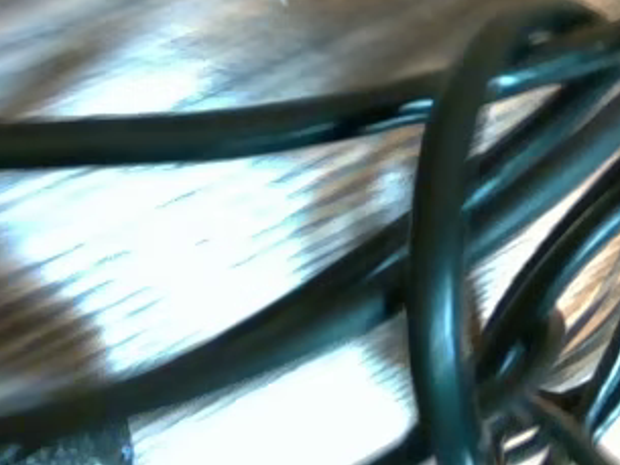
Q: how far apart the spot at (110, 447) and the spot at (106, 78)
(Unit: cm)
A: 5.0 centimeters
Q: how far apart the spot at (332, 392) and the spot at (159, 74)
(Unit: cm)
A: 7.4 centimeters
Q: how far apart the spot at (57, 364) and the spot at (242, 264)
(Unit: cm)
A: 2.9 centimeters
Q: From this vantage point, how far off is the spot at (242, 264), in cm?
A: 10.5 centimeters
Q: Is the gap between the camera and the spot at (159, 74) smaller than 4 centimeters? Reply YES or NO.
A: NO
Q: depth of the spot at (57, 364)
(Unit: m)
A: 0.103 meters
